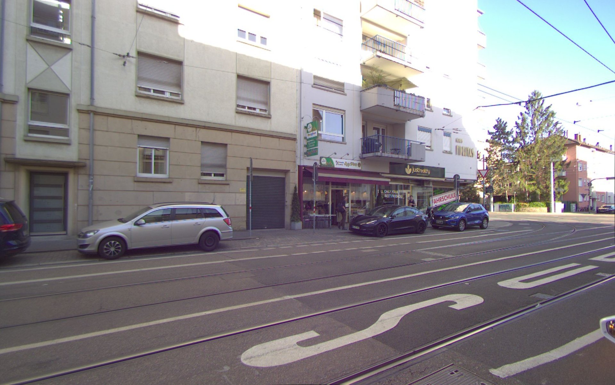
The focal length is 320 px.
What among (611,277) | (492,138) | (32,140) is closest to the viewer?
(611,277)

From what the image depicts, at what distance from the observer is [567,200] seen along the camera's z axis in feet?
184

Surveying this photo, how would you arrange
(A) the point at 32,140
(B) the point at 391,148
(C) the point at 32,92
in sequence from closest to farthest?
(A) the point at 32,140 → (C) the point at 32,92 → (B) the point at 391,148

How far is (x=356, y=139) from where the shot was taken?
19.0 metres

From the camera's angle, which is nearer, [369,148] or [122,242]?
[122,242]

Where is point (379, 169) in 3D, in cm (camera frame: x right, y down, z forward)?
(444, -153, 2025)

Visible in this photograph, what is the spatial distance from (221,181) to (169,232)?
5095mm

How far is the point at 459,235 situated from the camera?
13464mm

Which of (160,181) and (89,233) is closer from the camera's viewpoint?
(89,233)

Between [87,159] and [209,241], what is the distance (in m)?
5.75

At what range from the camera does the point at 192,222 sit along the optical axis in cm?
1000

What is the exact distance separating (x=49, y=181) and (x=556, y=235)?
2014cm

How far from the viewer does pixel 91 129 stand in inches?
461

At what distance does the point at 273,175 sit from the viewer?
16296 millimetres

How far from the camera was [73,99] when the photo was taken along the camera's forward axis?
11495 millimetres

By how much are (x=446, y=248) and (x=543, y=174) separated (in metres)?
56.7

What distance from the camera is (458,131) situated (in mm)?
25066

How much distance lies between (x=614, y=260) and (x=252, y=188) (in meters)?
13.2

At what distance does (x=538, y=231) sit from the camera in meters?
15.5

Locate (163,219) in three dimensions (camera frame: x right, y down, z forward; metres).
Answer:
(-4.43, 0.71, 9.53)

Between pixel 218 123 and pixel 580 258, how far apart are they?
534 inches

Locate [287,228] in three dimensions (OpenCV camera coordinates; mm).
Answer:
(-1124, 1606, 15787)

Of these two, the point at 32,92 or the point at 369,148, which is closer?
the point at 32,92
